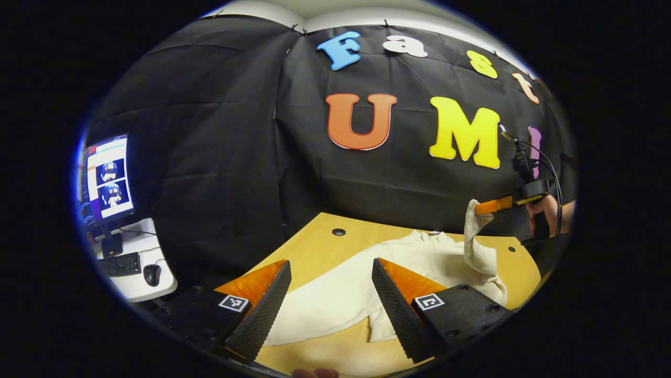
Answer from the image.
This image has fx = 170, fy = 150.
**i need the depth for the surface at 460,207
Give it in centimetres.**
Around 54.5 centimetres

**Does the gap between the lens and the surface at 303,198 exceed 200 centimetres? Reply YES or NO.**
NO

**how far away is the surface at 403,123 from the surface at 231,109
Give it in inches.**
Around 28.4 inches

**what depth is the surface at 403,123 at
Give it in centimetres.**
Around 55.7 centimetres

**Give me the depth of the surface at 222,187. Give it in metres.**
Around 0.612 metres

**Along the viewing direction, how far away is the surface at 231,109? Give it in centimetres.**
Around 54.7 centimetres

